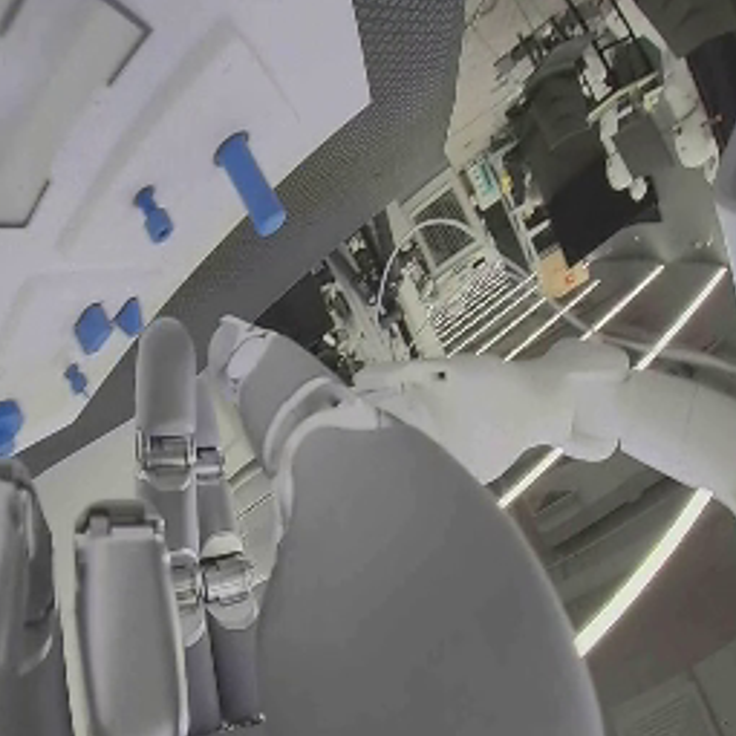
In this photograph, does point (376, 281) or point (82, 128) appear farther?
point (376, 281)

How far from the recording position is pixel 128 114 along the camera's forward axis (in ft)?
0.386

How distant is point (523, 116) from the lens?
2397mm

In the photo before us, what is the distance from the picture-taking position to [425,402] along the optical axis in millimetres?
362

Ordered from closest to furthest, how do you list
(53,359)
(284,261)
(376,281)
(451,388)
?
(53,359), (451,388), (284,261), (376,281)

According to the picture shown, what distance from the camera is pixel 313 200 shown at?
14.97 inches

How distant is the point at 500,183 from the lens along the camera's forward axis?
9.516 feet

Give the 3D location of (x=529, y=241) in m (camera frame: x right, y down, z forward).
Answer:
(1.287, -0.841, 3.015)

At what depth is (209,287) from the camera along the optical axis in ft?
1.209

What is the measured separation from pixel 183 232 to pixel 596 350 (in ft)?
1.465

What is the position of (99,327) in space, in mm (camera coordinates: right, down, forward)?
(-156, -27, 196)

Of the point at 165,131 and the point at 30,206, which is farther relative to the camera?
the point at 165,131

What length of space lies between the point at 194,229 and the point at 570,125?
6.645 feet

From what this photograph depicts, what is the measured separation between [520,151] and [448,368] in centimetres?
286.2

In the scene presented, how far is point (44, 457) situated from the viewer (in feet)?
1.160

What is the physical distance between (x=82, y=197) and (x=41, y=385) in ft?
0.522

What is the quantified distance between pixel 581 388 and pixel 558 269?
9.879 feet

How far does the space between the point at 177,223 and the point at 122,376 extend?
0.786 ft

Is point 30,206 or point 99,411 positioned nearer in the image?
point 30,206

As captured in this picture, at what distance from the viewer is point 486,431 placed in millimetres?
384

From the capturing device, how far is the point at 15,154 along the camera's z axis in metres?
0.075

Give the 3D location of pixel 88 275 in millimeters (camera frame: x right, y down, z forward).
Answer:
(-146, -48, 174)

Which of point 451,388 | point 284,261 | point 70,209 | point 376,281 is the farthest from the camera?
point 376,281
